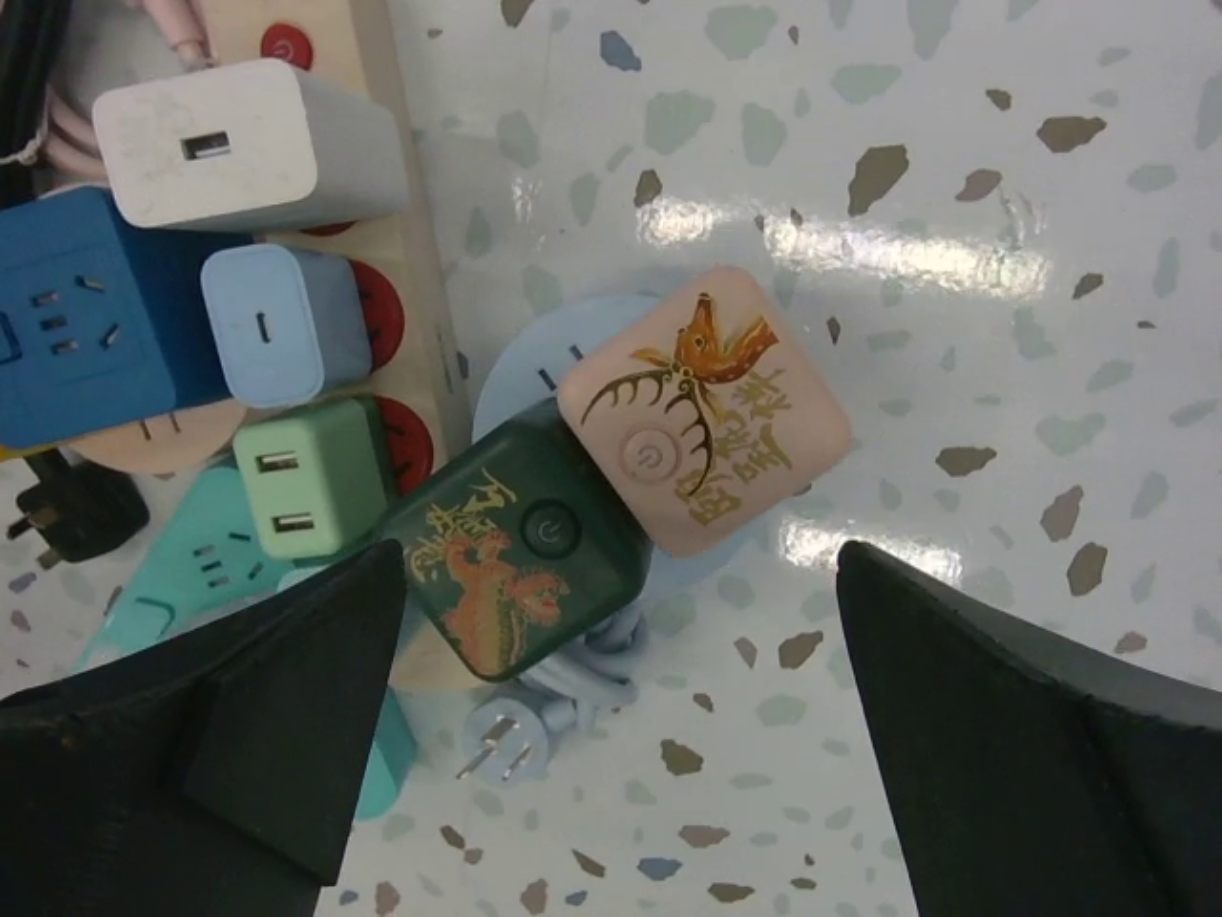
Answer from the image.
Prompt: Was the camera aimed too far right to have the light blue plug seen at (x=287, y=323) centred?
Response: yes

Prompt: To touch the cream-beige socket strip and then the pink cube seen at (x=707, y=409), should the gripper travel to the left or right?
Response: right

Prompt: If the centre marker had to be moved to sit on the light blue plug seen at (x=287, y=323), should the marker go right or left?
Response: left

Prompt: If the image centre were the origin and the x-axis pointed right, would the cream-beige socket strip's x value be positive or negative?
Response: negative

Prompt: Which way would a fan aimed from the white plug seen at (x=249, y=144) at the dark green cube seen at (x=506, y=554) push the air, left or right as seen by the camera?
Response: right

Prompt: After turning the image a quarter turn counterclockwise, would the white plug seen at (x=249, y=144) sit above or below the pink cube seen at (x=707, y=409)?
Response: below

